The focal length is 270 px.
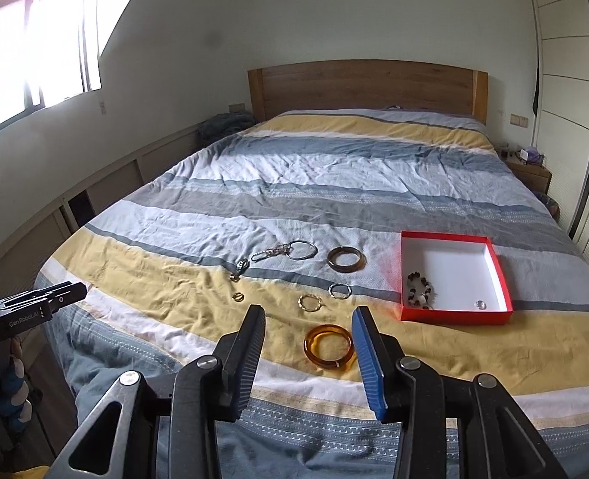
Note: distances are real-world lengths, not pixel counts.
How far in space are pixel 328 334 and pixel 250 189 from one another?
0.636m

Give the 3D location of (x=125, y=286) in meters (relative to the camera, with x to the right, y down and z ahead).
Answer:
(-0.398, 0.107, 0.526)

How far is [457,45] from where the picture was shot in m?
1.237

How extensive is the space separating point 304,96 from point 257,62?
0.523 metres

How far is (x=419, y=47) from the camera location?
1.371m

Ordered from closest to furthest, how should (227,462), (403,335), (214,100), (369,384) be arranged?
(369,384) → (227,462) → (403,335) → (214,100)

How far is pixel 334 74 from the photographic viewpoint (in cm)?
167.7

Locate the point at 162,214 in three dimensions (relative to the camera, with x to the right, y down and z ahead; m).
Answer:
(-0.435, -0.083, 0.798)

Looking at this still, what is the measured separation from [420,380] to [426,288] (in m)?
0.425

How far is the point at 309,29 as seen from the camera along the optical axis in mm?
1560

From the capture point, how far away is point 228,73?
1.952 metres

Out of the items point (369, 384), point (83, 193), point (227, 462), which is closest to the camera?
point (369, 384)

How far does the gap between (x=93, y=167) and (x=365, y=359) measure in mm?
1798

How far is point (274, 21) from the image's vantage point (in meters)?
1.584

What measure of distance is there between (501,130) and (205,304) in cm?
222.5

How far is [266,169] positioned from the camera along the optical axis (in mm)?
1051

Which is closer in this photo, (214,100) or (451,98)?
(451,98)

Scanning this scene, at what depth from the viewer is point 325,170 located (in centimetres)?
98.7

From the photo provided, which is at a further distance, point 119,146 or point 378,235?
point 119,146

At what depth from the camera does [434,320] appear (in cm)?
36.6

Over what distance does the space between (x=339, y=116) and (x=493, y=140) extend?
124.9 cm

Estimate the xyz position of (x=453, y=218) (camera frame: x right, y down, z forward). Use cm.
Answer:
(42.1, -5.8, 61.3)

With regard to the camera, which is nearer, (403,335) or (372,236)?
(403,335)
